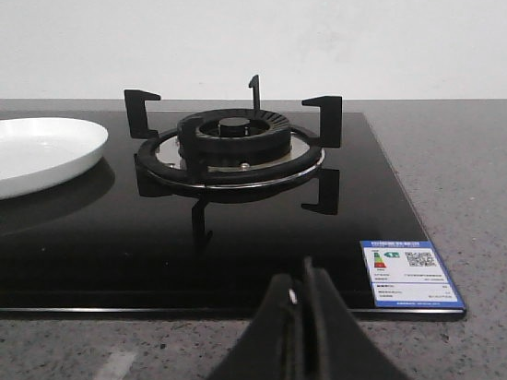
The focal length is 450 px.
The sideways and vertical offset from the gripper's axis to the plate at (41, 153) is 250 mm left and 59 mm down.
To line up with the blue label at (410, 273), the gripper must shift right.
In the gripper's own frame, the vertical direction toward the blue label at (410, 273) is down.
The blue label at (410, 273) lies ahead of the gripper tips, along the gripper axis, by 136 mm.
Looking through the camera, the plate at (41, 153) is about 448 mm away.
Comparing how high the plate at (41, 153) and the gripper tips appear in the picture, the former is higher.
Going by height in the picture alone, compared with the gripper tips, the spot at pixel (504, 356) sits lower.
